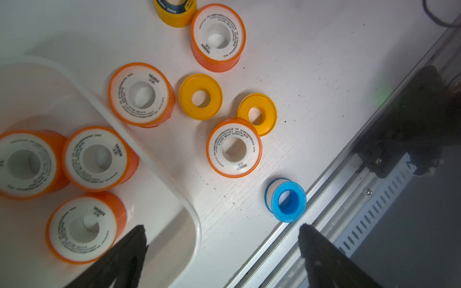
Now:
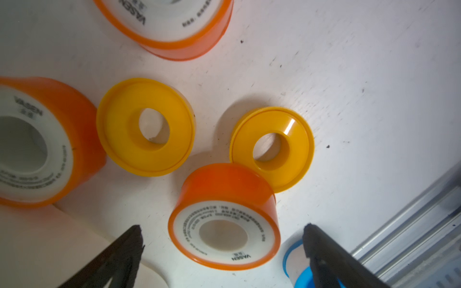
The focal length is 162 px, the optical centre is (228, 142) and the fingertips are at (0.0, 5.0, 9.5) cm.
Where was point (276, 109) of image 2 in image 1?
[259, 95]
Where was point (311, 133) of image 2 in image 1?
[275, 107]
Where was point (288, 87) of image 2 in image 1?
[264, 90]
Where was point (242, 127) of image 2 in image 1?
[243, 102]
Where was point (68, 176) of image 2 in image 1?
[160, 113]
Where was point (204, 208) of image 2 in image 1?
[227, 129]
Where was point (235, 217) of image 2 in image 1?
[241, 135]
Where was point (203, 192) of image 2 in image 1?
[227, 121]
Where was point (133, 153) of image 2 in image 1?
[191, 108]
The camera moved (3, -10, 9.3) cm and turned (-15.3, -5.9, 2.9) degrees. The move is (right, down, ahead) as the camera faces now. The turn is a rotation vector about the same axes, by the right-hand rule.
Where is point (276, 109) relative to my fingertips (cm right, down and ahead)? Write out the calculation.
In image 1: (259, 95)
Lens distortion: small, but non-square pixels can throw off triangulation
Depth by eye ≈ 9.9 cm
Right of the camera = (x − centre x) × depth / focal length = (276 − 228) × 9.9 / 162 = 2.9 cm
Down from the camera = (y − centre y) × depth / focal length = (109 − 142) × 9.9 / 162 = -2.0 cm
Offset = (right, down, depth) − fingertips = (2.9, -2.0, 9.9) − (0.0, 5.0, 9.5) = (2.9, -7.0, 0.4) cm
Between the fingers? no
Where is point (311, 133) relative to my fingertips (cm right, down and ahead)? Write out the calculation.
In image 1: (275, 107)
Lens distortion: small
Corrected for the turn = (275, 107) rotated by (15.3, 5.9, -2.9) degrees = (297, 52)
Shift in y = 52 − 133 = -81 px
Pixels from centre = 52 − 142 = -90 px
Depth = (focal length × move down − pixels from centre × move ahead) / shift = (162 × (-10) − (-90) × 9.3) / (-81) = (-1620 − (-837)) / (-81) = -783 / (-81) = 9.7 cm
Right of the camera = (x − centre x) × depth / focal length = (311 − 228) × 9.7 / 162 = 5.0 cm
Down from the camera = (y − centre y) × depth / focal length = (133 − 142) × 9.7 / 162 = -0.5 cm
Offset = (right, down, depth) − fingertips = (5.0, -0.5, 9.7) − (0.0, 5.0, 9.5) = (5.0, -5.5, 0.2) cm
Between the fingers? no
